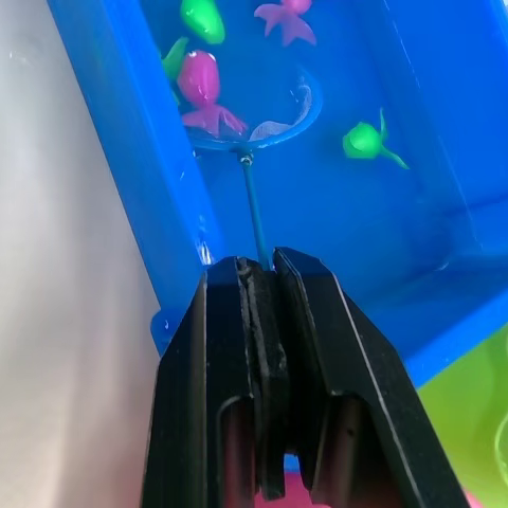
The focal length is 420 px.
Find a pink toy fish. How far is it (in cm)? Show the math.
Pixel: (199, 76)
Edge pixels: (184, 60), (218, 132)
Size in the image = √((218 − 184)² + (132 − 60)²) = 80 px
True size ≈ 3.3 cm
Distance from the camera = focal length × true size / size in the image = 420 × 3.3 / 80 = 17.3 cm
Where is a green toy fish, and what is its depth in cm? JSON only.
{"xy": [173, 60], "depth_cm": 17.5}
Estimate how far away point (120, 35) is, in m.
0.109
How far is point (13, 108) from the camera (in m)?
0.167
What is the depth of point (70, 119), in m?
0.176
